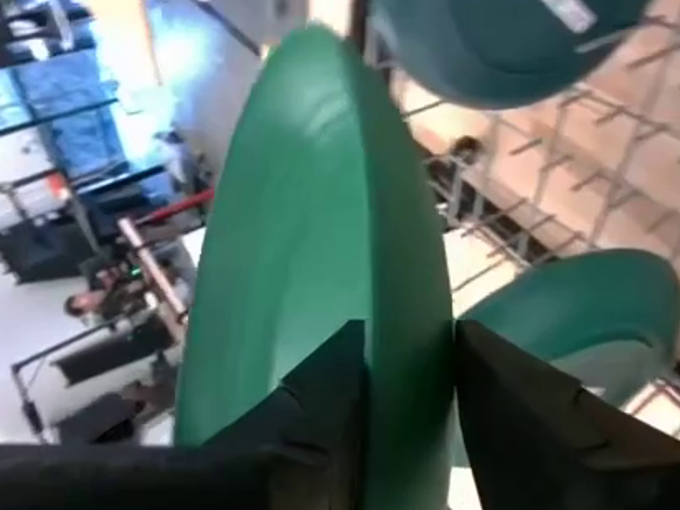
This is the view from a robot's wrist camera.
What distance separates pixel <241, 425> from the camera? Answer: About 6.5 centimetres.
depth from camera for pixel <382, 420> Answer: Depth: 8.3 centimetres.
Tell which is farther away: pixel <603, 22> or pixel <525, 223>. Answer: That's pixel <525, 223>.
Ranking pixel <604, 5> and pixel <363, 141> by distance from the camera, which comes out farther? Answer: I think pixel <604, 5>.
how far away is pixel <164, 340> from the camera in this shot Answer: 383.1 centimetres from the camera.
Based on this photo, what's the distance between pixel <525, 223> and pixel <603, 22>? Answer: 28.4 centimetres
